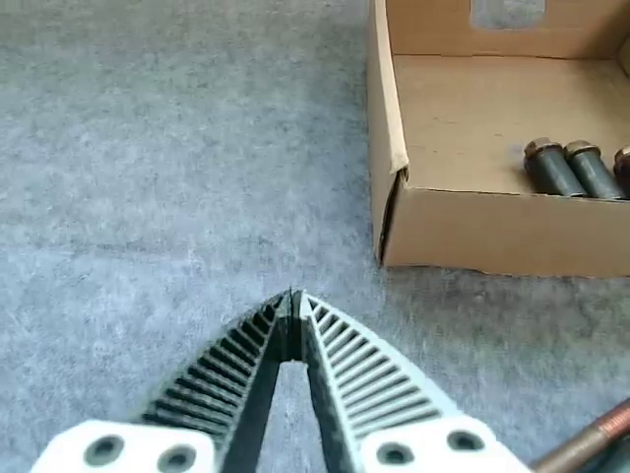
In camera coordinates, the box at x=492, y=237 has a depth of 18.3 cm.
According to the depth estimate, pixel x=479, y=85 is 29.3 cm from the camera.
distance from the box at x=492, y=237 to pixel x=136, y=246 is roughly 16.7 cm
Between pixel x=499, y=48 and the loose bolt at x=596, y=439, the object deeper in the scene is pixel x=499, y=48.
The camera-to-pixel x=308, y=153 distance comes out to 25.9 cm.
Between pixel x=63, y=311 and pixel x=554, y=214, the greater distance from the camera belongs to pixel x=63, y=311.
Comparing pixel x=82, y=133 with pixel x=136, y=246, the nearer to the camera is pixel x=136, y=246.
